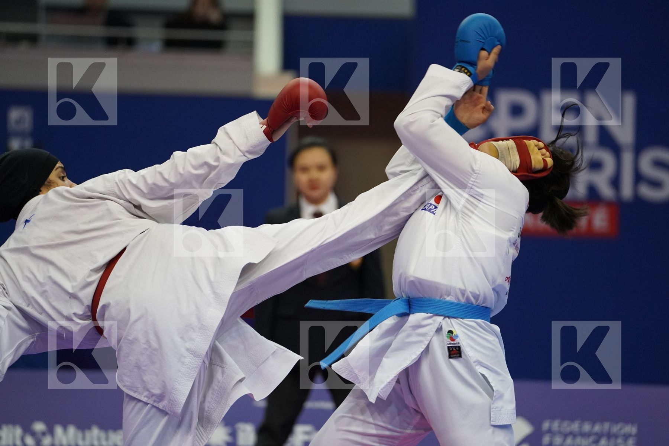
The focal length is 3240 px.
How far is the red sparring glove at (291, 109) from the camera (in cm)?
850.0
